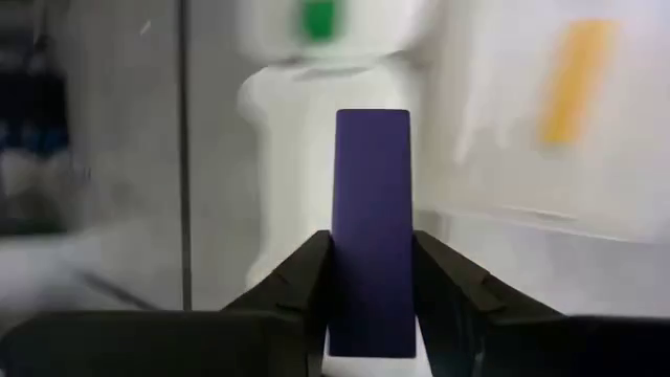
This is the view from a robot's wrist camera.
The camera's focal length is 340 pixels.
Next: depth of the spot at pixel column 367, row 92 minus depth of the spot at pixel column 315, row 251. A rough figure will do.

Around 21 centimeters.

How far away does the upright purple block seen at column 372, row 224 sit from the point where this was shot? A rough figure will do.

Around 10 centimeters.

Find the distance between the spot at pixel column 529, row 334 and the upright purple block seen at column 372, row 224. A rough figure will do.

Around 6 centimeters.

